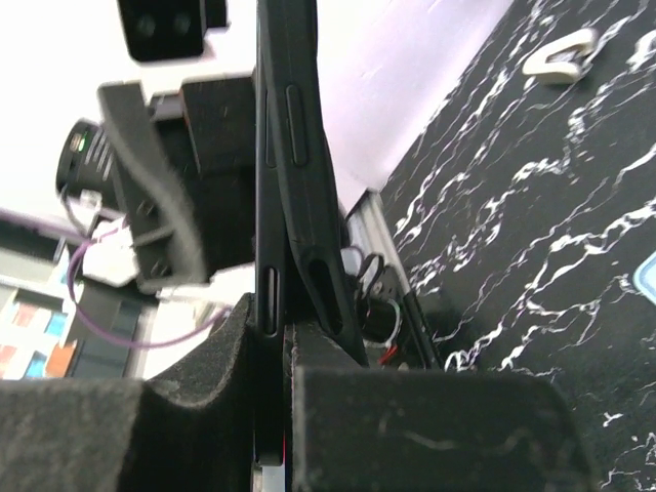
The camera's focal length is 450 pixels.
In terms of depth, which comes first from the camera: the surface at [583, 21] or the surface at [581, 323]? Answer in a sentence.

Pretty sure it's the surface at [581, 323].

Which one is less deep in the scene, the surface at [416, 291] or the surface at [555, 181]? Tell me briefly.

The surface at [555, 181].

How far apart are the surface at [416, 291] and the surface at [555, 181] in real space, point to point? Roughly is fine. Answer in a sentence.

It comes to 22 centimeters.

I want to know how far the surface at [475, 240] is from the camera. Roughly is fine. Tell me briefly.

Maybe 54 centimeters.

I need to know which is nearer the camera, the surface at [269, 244] or the surface at [13, 296]. Answer in a sentence.

The closer one is the surface at [269, 244].

If you stretched a string from the surface at [475, 240] straight to the surface at [13, 296], how long would it be? Roughly is fine. Answer in a sentence.

It's about 302 centimeters.

